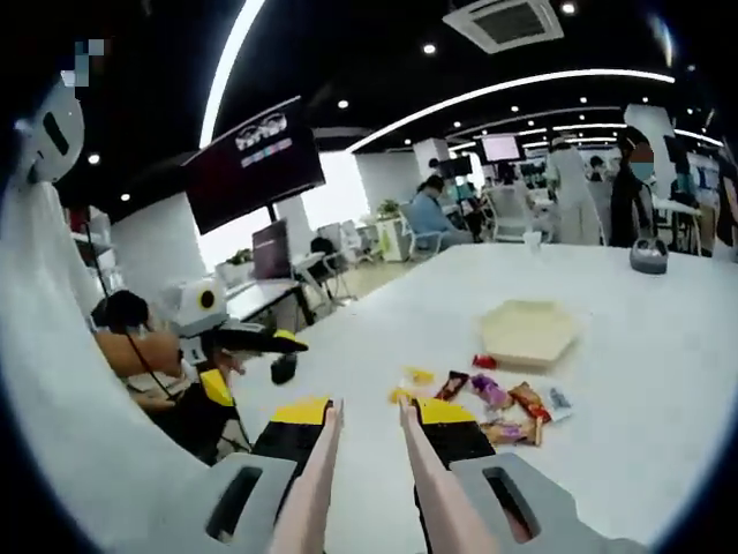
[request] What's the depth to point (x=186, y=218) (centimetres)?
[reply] 326.5 centimetres
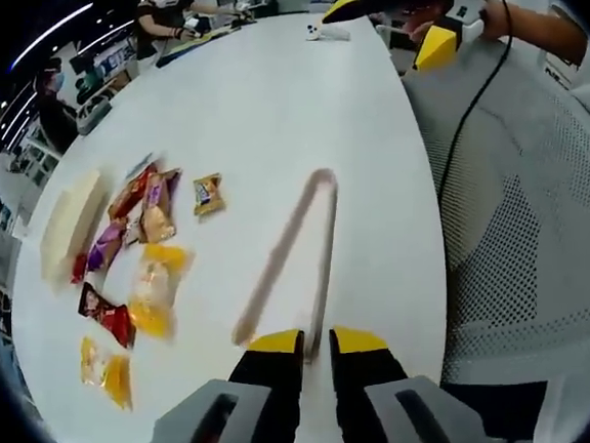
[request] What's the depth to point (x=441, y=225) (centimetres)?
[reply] 15.5 centimetres
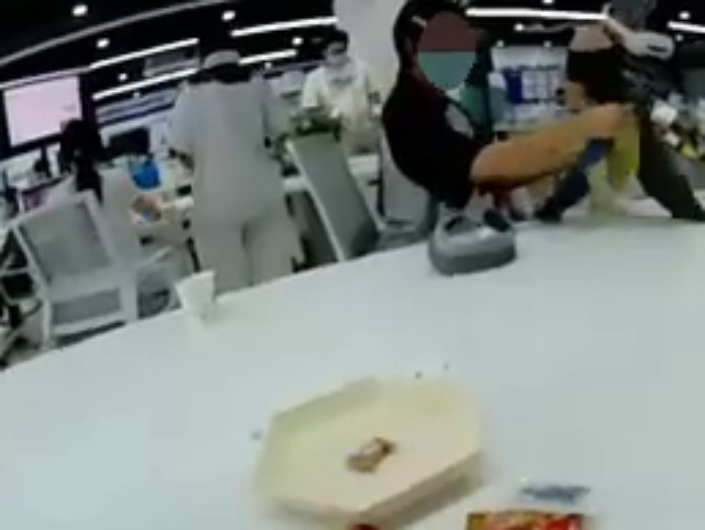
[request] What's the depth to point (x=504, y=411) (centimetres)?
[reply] 53.7 centimetres
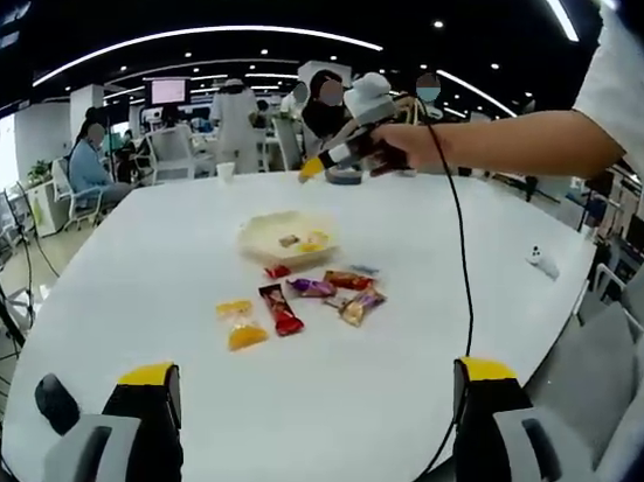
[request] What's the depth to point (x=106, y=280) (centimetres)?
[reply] 35.0 centimetres
